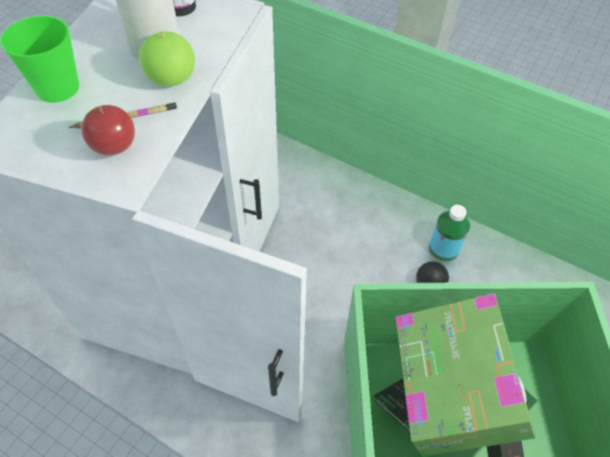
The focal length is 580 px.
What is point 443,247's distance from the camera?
1.202 metres

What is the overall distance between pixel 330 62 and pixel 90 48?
688mm

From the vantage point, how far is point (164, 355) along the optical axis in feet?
3.452

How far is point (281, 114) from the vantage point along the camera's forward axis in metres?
1.635

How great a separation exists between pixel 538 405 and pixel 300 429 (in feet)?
1.438

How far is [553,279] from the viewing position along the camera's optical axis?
1220 millimetres

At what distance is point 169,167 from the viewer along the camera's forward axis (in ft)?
3.045

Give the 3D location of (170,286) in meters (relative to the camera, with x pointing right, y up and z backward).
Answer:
(-0.180, -0.077, -0.771)

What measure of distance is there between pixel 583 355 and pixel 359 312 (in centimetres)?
39.4

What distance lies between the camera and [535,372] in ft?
3.601

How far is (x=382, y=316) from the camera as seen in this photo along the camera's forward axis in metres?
1.032

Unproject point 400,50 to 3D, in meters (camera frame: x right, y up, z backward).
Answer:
(0.209, 0.388, -1.262)

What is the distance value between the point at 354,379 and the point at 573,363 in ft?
1.286

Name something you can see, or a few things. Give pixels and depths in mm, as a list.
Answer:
- ball (432, 273): 1149 mm
- bottle (449, 234): 1166 mm
- cup (48, 67): 712 mm
- box (461, 378): 828 mm

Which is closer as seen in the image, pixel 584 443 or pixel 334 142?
pixel 584 443

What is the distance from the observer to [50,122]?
0.746 meters

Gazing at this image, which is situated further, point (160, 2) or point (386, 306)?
point (386, 306)
